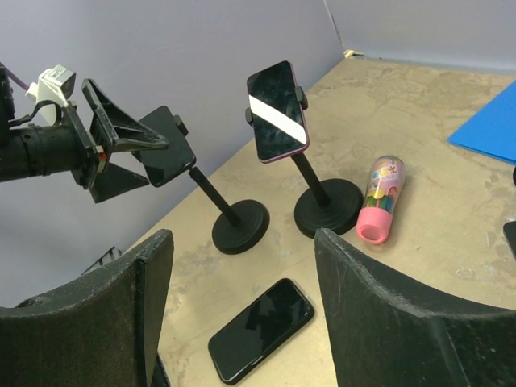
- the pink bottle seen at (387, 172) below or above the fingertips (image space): above
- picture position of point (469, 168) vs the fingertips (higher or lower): higher
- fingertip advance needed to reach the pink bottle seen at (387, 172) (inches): 10
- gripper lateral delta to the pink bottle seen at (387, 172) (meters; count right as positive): 0.20
